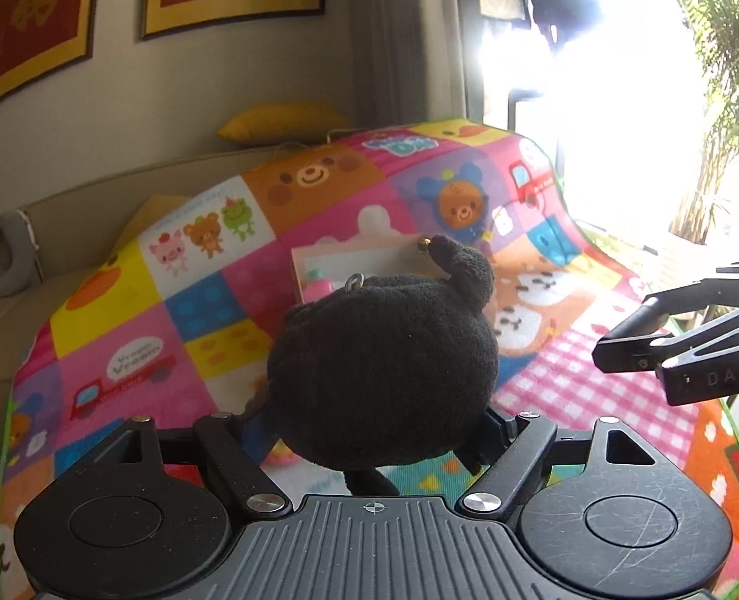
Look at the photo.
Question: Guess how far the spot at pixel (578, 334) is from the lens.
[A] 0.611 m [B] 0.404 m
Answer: [B]

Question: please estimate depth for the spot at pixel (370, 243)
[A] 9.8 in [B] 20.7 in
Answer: [B]

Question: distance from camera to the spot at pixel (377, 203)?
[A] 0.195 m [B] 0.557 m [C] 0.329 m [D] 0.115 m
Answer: [B]

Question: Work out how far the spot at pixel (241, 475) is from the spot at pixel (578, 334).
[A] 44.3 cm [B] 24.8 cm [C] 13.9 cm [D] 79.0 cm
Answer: [A]

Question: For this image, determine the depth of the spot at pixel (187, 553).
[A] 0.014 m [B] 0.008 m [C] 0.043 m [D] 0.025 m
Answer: [C]

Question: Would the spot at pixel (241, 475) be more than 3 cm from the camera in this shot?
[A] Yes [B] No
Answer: [A]

